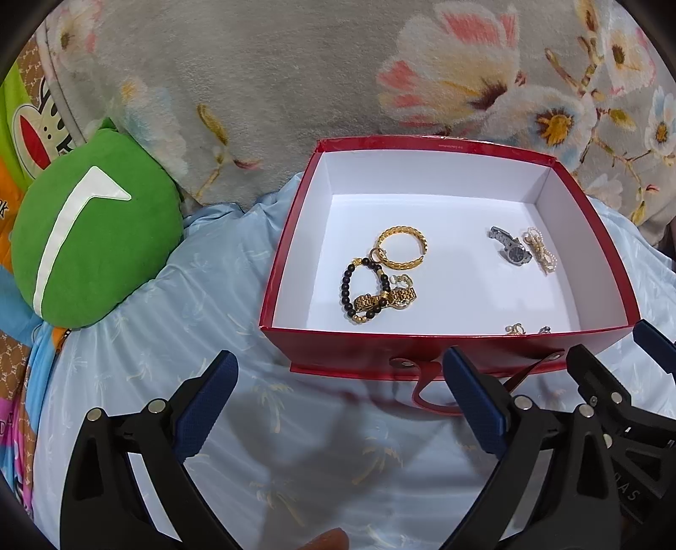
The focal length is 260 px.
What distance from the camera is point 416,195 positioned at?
0.334 m

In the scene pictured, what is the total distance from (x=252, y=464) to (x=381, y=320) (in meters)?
0.178

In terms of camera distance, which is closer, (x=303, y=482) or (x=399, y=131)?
(x=303, y=482)

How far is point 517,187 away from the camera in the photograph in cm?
28.7

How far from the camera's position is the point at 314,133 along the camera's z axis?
1.000 ft

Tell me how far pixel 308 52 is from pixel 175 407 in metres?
0.321

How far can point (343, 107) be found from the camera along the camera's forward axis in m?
0.272

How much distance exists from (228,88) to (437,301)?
13.43 inches

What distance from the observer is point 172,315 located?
27.3cm

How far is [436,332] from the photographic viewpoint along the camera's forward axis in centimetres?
22.8

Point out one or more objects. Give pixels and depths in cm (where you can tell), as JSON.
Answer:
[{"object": "red box", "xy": [448, 345]}, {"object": "grey floral blanket", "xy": [338, 71], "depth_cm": 22.9}, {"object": "black bead bracelet", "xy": [350, 291]}, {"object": "gold cuff bracelet", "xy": [402, 248]}, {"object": "green round cushion", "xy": [92, 237]}, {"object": "gold watch", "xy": [387, 299], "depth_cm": 24.4}]

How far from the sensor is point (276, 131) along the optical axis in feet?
0.973

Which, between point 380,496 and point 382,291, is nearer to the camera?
point 380,496

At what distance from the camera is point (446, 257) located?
272 millimetres

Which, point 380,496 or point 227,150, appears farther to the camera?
point 227,150

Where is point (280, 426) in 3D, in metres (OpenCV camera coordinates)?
(-0.049, 0.127, 0.189)

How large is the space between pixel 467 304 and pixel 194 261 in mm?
340

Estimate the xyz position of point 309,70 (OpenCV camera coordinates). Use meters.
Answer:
(-0.033, -0.231, 0.227)
